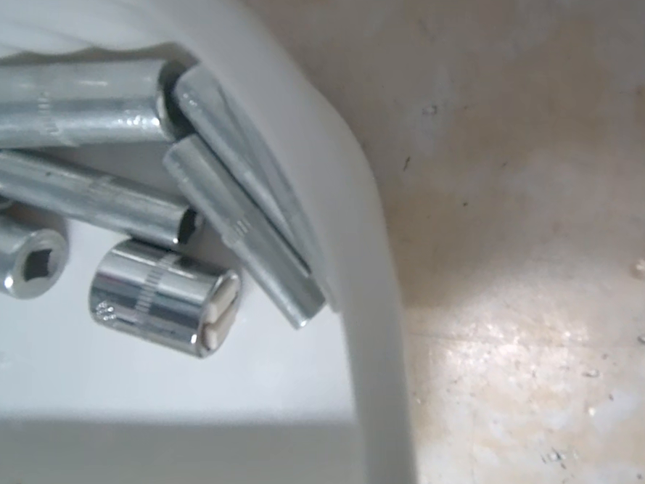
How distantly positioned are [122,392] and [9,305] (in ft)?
0.13

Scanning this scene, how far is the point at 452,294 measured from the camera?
0.379 feet

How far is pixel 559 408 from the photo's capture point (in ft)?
0.39

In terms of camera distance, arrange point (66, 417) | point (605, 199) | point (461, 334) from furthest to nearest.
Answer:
point (66, 417) → point (461, 334) → point (605, 199)

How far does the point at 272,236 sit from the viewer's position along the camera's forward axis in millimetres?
110

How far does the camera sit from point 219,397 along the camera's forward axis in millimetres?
140

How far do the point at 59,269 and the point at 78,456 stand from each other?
0.197 ft

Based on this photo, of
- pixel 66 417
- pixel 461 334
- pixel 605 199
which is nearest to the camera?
pixel 605 199

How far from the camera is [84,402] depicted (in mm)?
155

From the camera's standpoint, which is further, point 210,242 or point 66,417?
point 66,417

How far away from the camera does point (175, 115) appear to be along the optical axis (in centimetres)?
10.9

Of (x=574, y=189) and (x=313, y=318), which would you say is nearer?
(x=574, y=189)

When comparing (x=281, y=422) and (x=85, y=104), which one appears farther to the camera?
(x=281, y=422)

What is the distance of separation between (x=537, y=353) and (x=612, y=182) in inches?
1.67

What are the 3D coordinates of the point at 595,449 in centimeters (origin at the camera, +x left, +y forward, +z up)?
(-7.2, 12.0, -5.1)

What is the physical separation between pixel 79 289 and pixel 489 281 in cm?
10.8

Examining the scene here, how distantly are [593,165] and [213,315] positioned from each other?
0.09 meters

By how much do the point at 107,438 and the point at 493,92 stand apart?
0.468 ft

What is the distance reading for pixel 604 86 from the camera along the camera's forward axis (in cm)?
8.9

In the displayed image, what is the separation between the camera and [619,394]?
112mm

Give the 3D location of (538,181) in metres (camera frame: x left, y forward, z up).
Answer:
(-0.047, 0.100, 0.012)

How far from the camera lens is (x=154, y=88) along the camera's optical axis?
10.6 cm

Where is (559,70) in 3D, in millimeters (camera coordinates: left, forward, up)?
(-47, 91, 31)
